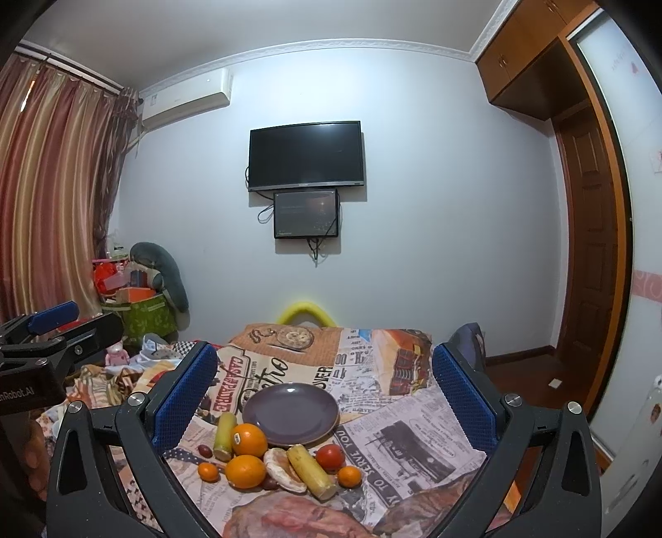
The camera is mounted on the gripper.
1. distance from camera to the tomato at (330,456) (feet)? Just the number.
1.1
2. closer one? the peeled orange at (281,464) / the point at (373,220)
peeled orange at (281,464)
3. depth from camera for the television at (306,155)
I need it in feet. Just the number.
4.8
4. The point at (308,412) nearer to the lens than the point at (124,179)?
Yep.
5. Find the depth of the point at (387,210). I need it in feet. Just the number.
5.0
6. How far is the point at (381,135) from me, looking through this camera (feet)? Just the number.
4.8
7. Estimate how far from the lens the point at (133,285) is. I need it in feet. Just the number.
4.5
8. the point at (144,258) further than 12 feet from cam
Nope.
